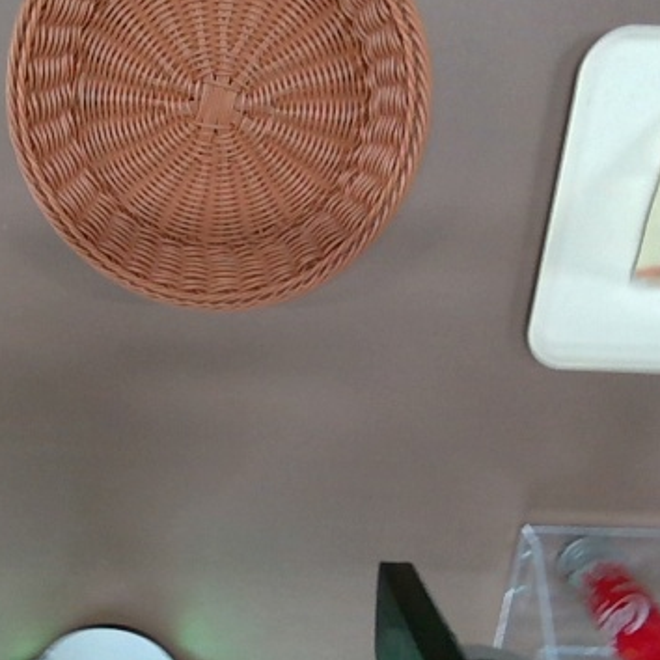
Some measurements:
Which way is the basket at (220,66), left or right of the gripper jaws?

Right.

how far ahead along the gripper direction is the basket

Approx. 40.1 cm.

Looking through the gripper camera, what's the vertical distance between the gripper's aim line and the basket?

Up: 19.0 cm.

